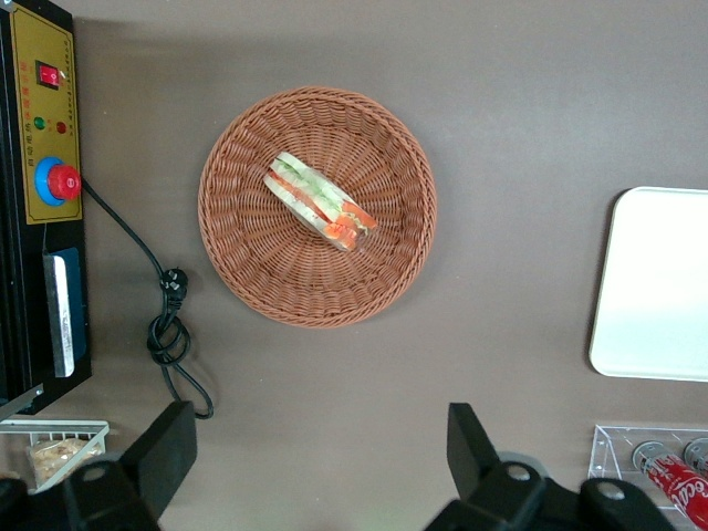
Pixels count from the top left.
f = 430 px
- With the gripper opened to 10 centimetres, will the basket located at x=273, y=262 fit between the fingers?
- nope
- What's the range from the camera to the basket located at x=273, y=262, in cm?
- 58.0 centimetres
